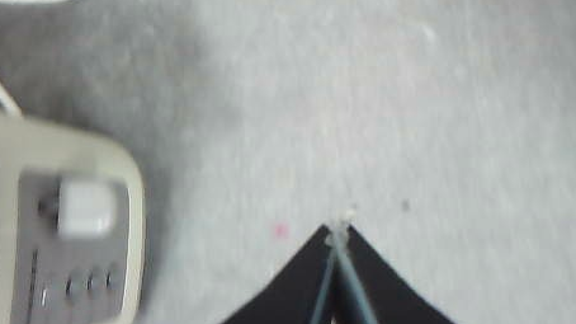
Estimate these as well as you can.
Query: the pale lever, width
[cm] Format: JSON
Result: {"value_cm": 2.7}
